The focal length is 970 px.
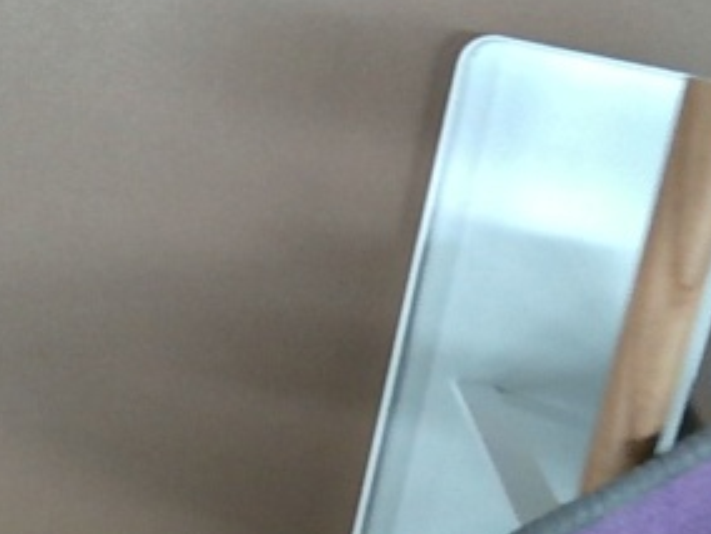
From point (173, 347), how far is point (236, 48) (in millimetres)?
104

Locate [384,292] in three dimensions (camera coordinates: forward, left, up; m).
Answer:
(0.336, -0.010, -0.009)

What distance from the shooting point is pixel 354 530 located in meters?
0.355

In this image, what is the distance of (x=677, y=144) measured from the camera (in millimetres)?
203

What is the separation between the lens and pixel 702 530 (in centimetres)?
19.0

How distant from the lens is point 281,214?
327mm

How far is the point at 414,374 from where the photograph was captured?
1.128 ft

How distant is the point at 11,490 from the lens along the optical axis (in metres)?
0.348

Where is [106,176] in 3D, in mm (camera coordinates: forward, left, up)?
(321, 82, 30)

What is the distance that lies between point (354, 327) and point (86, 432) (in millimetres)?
103

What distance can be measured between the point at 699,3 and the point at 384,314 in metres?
0.145

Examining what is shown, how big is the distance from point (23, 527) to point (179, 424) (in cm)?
7.1

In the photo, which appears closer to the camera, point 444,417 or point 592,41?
point 592,41

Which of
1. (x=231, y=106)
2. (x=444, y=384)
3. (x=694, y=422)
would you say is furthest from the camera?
(x=444, y=384)

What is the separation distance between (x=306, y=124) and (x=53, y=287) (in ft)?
0.336

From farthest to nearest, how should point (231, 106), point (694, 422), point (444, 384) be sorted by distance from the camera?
1. point (444, 384)
2. point (231, 106)
3. point (694, 422)

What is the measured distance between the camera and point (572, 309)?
340mm

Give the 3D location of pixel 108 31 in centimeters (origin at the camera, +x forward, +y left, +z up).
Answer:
(30.9, 7.8, 7.4)

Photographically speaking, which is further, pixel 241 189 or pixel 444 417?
pixel 444 417

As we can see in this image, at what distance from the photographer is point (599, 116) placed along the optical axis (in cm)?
32.0

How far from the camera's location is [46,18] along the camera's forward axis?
30.7 cm

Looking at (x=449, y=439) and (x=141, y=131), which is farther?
(x=449, y=439)

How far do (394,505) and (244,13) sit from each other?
0.593 feet
